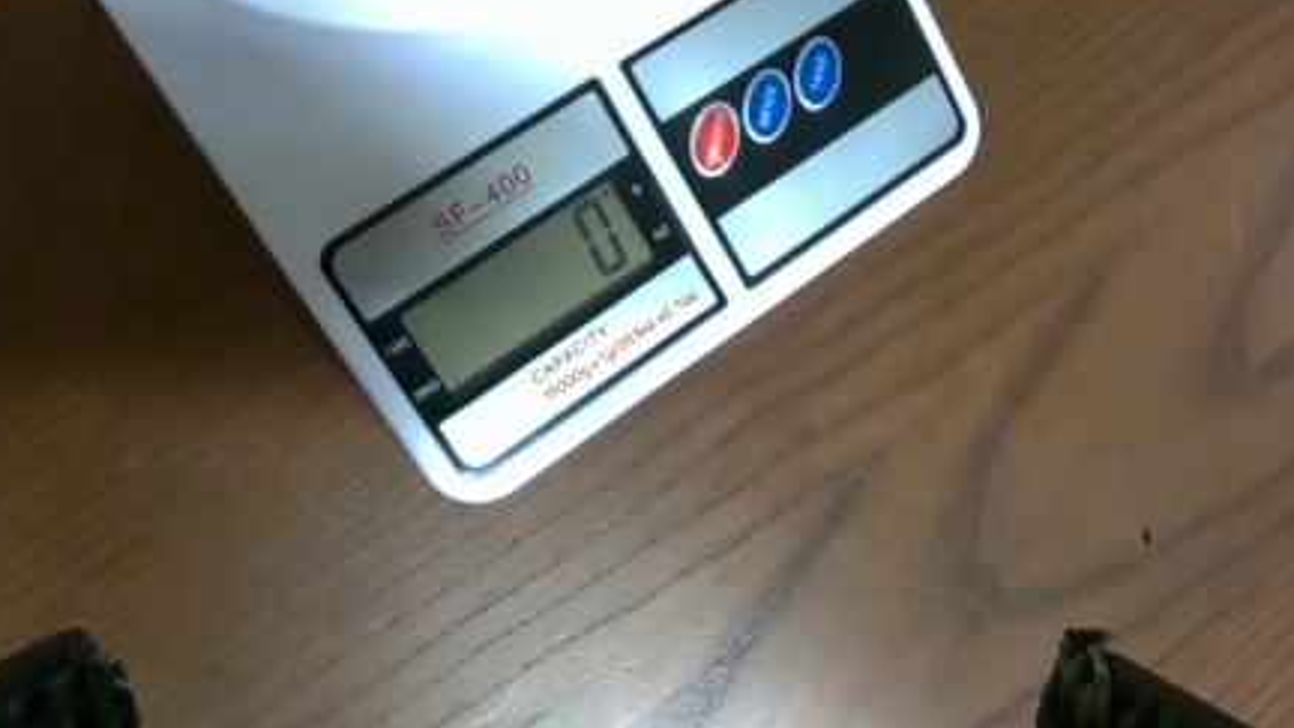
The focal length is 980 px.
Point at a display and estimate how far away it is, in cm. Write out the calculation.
Pixel: (579, 250)
Edge pixels: (426, 354), (632, 219)
Size in the image = √((632 - 426)² + (354 - 219)²) = 246 px
Real size ≈ 5.1 cm
Depth = focal length × real size / size in the image = 980 × 5.1 / 246 = 20.3 cm
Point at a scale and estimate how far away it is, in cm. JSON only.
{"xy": [573, 100], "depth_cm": 19.9}
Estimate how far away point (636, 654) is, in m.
0.221
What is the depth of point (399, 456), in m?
0.211
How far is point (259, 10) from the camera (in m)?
0.175
